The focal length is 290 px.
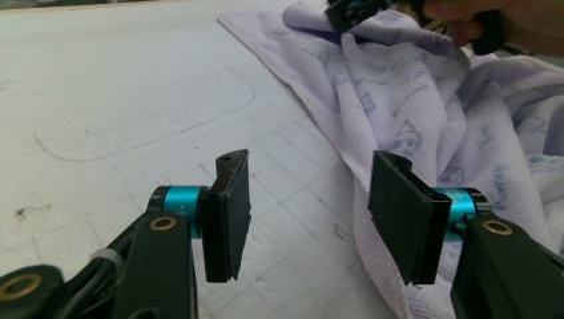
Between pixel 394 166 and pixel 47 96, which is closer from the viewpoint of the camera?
pixel 394 166

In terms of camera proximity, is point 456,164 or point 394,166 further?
point 456,164

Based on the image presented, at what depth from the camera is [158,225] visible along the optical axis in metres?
0.068

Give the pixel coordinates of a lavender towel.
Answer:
(411, 93)

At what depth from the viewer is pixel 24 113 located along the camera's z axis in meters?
0.173

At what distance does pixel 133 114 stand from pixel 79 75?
6.6 cm

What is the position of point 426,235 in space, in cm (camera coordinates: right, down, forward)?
(3.5, 1.9, 7.0)

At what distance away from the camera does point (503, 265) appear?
2.21 inches

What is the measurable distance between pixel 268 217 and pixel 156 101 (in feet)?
0.398

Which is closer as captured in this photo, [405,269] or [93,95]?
[405,269]

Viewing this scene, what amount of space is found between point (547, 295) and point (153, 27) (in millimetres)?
341

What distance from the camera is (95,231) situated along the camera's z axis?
4.96 inches

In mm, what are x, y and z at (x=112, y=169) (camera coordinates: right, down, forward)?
(-91, 5, 153)

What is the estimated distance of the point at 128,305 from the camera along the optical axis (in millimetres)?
47

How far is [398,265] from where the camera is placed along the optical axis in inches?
3.15

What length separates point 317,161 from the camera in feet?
0.603

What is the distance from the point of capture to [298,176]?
0.565 ft

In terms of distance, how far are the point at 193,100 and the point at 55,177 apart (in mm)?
99
